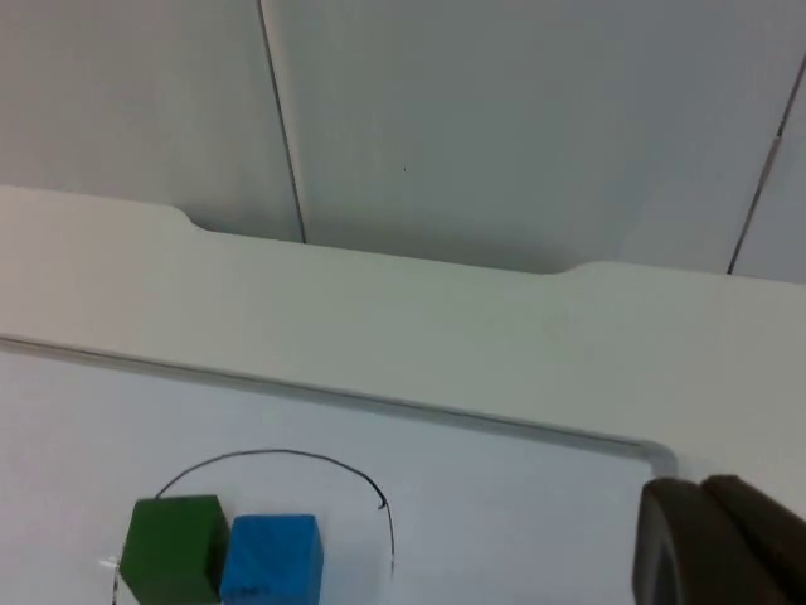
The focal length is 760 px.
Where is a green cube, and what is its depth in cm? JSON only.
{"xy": [178, 548], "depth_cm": 44.7}
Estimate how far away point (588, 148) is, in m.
0.620
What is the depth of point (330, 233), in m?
0.762
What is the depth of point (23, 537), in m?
0.515
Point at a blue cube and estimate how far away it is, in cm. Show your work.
Position in the image: (271, 557)
Edges: (227, 559), (323, 559)
Size in the image = 323 - 227 = 96 px
Real size ≈ 5.8 cm
Distance from the camera = focal length × real size / size in the image = 760 × 5.8 / 96 = 45.9 cm
